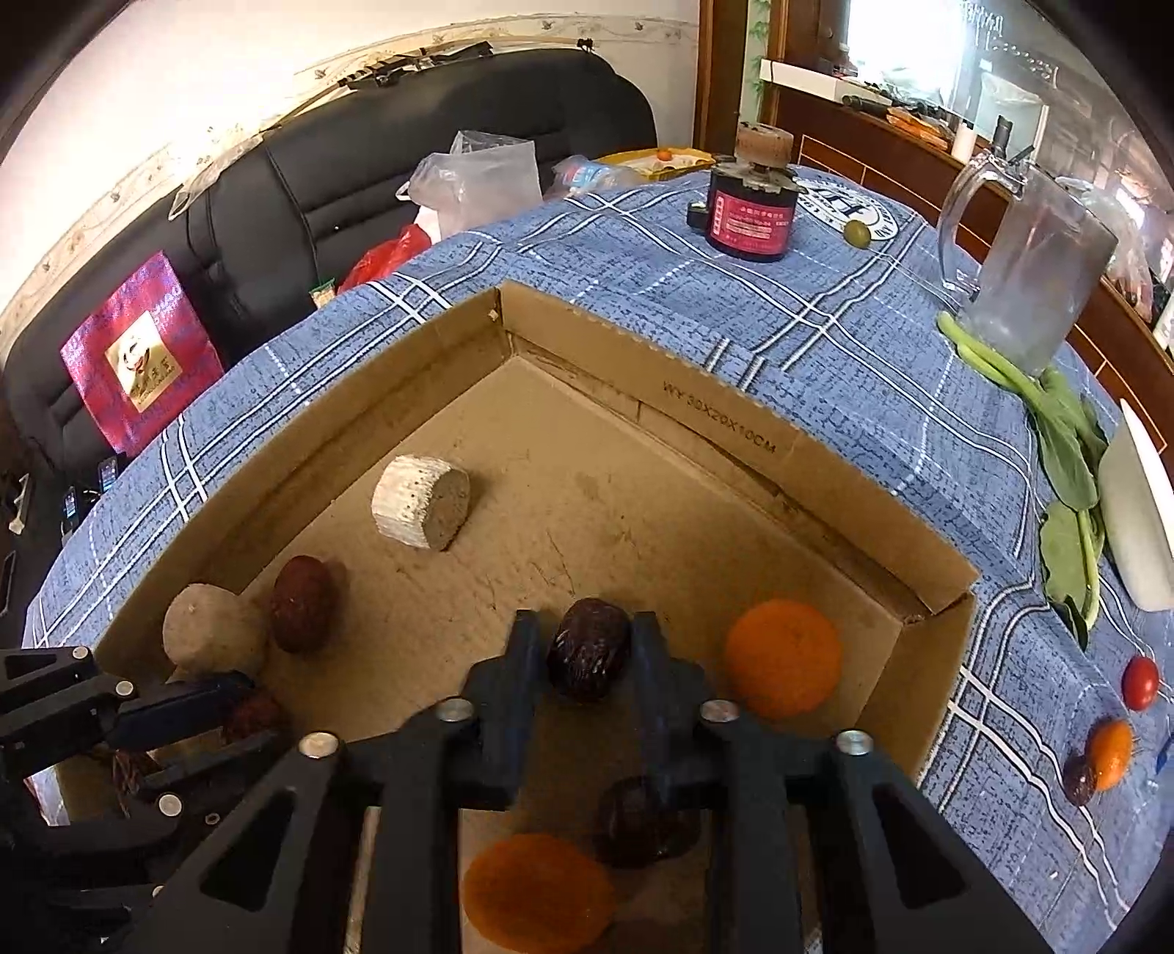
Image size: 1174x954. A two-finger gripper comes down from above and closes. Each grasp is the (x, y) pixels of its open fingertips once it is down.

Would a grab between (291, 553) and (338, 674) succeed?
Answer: Yes

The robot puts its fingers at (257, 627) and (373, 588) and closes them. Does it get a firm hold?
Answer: No

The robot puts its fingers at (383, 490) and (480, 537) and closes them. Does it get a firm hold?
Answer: Yes

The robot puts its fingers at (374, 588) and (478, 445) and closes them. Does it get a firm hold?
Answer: Yes

